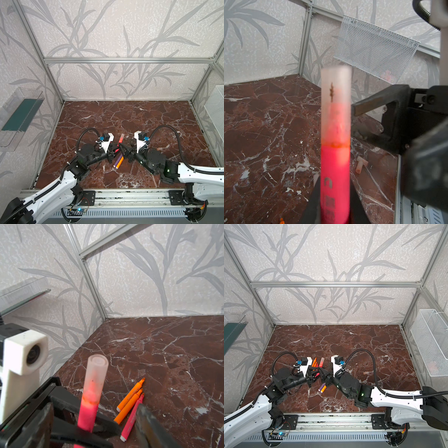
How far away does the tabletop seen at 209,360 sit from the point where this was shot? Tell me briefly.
The camera sees the tabletop seen at 209,360 at a depth of 15.8 inches.

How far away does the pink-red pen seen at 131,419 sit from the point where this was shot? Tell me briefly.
The camera sees the pink-red pen seen at 131,419 at a depth of 12.6 inches.

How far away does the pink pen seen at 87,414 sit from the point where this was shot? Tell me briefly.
The camera sees the pink pen seen at 87,414 at a depth of 4.1 inches.

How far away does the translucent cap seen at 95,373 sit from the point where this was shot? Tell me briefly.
The camera sees the translucent cap seen at 95,373 at a depth of 3.6 inches.

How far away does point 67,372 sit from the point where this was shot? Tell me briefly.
The camera sees point 67,372 at a depth of 22.0 inches.

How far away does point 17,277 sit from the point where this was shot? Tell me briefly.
The camera sees point 17,277 at a depth of 19.3 inches.

